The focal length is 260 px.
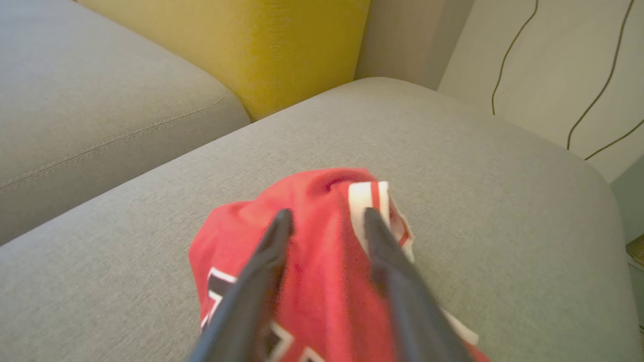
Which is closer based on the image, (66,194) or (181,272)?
(181,272)

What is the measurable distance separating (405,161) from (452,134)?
5.11 inches

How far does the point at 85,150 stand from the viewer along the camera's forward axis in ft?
1.13

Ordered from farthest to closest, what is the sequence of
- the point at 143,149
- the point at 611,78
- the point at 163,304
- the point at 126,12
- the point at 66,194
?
the point at 126,12, the point at 611,78, the point at 143,149, the point at 66,194, the point at 163,304

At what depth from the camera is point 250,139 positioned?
33.1 cm

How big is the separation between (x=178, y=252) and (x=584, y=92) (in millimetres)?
857

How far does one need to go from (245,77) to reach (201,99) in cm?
9.4

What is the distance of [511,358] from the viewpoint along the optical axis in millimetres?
165

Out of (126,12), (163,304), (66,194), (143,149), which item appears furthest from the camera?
(126,12)

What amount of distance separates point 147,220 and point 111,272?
0.162 ft

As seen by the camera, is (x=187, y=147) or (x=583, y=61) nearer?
(x=187, y=147)

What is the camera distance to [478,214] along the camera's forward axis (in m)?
0.27

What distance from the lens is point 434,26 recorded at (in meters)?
0.55

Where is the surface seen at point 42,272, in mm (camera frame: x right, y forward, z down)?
(-198, 171, 64)

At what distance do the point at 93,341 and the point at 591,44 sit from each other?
0.91 metres

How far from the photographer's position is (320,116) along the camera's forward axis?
0.40 meters

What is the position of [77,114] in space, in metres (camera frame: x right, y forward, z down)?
(-0.347, 0.360, -0.095)

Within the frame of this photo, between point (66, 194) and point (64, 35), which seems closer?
point (66, 194)

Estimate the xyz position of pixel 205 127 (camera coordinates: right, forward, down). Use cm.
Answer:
(-20.6, 46.5, -9.6)

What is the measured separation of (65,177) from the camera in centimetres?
32.8

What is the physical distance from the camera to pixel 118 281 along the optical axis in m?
0.17

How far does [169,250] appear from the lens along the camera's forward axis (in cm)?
19.3

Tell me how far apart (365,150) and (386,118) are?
0.11 meters
